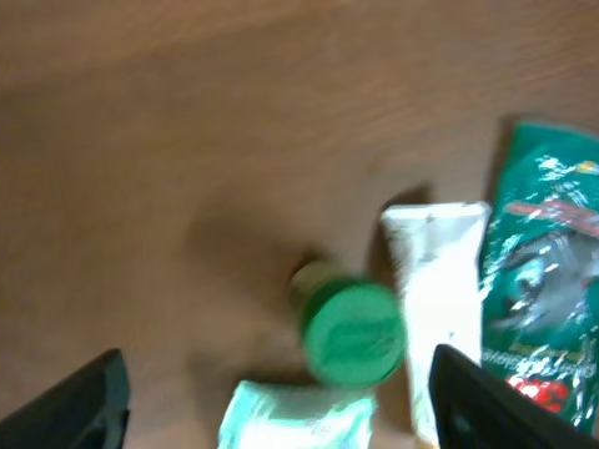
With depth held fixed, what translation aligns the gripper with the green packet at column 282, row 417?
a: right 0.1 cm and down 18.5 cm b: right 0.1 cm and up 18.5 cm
a
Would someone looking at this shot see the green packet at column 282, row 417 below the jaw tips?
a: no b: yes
b
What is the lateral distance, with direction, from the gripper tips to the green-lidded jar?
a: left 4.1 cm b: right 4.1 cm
b
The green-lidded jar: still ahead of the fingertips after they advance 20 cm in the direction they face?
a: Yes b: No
b
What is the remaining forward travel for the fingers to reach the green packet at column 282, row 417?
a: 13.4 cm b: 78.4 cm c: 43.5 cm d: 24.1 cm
a
